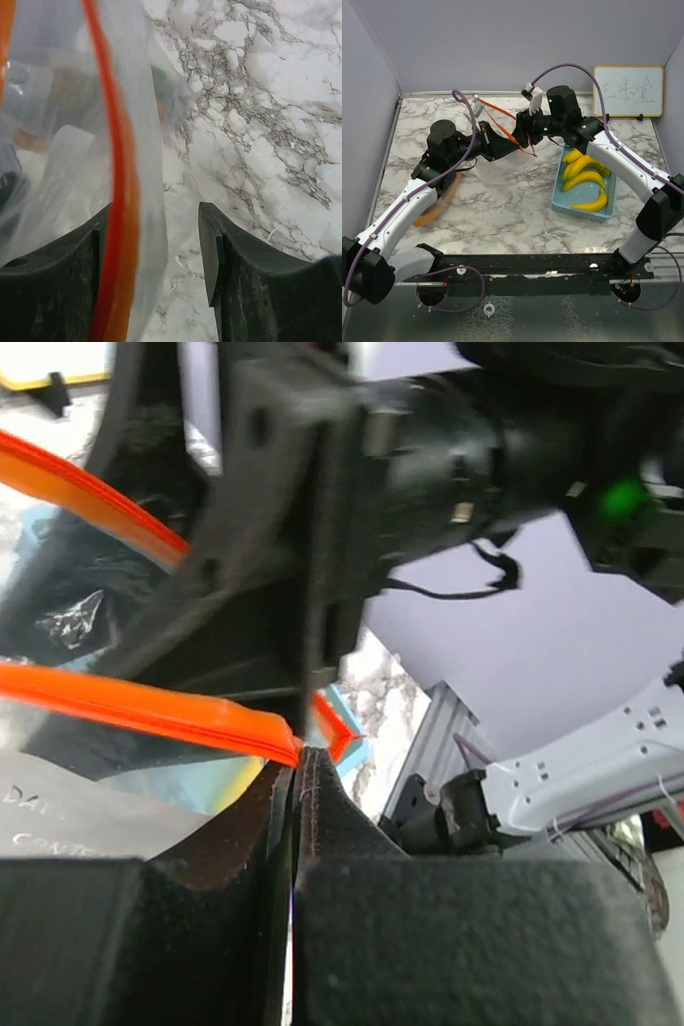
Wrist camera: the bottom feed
What's the distance from my viewpoint to the surface at (319, 829)?
a) 8.9cm
b) 4.6cm
c) 17.2cm
a
camera to the surface at (653, 707) longer than camera to the surface at (141, 879)?
a) No
b) Yes
b
How far is the surface at (141, 879) away from the surface at (558, 472)?
a) 10.5cm
b) 19.2cm
c) 63.7cm
d) 35.0cm
b
